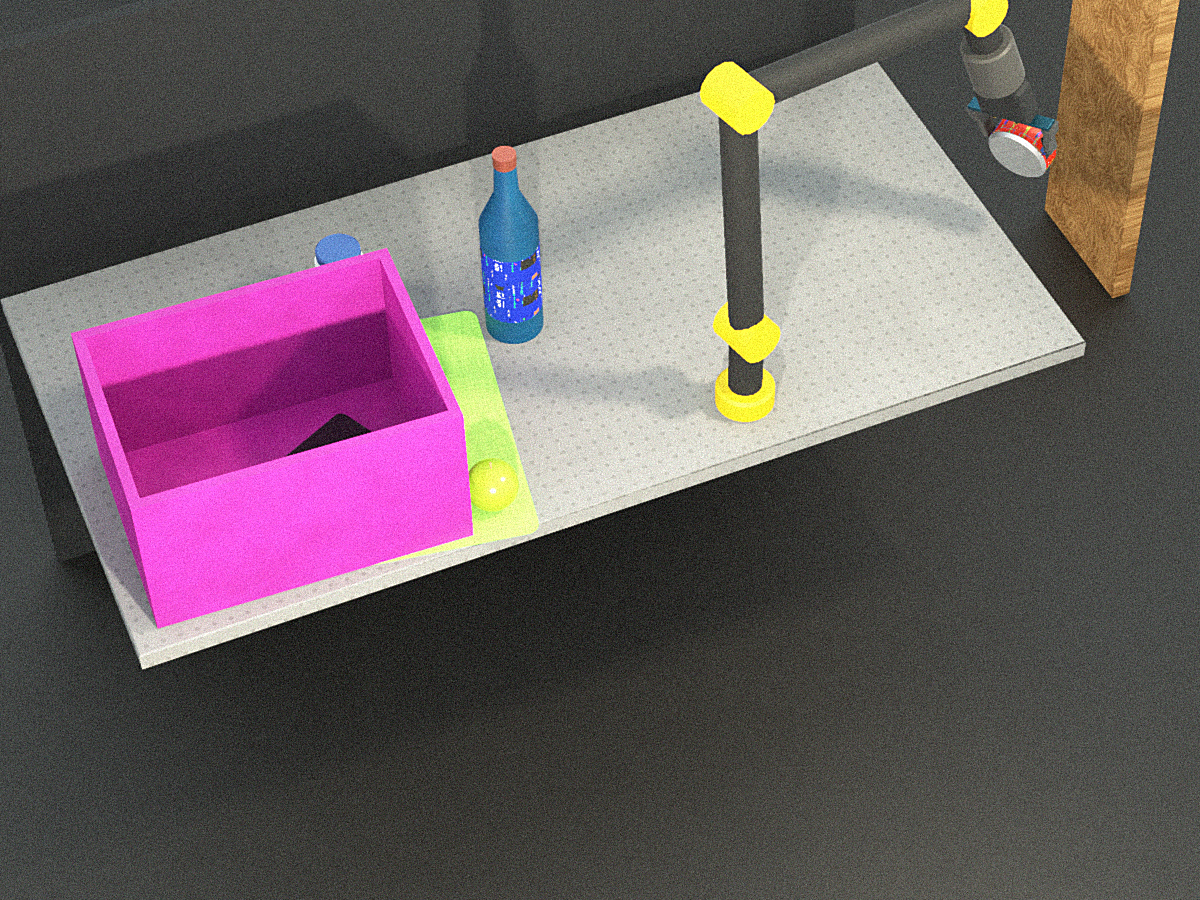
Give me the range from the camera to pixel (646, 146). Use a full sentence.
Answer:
In this image, the depth of pixel (646, 146) is roughly 12.8 ft.
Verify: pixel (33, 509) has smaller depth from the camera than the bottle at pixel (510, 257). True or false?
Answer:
False
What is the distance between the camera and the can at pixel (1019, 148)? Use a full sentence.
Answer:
Measured from the camera, the can at pixel (1019, 148) is 11.8 ft away.
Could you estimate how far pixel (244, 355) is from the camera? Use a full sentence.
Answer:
In camera coordinates, pixel (244, 355) has a depth of 11.5 ft.
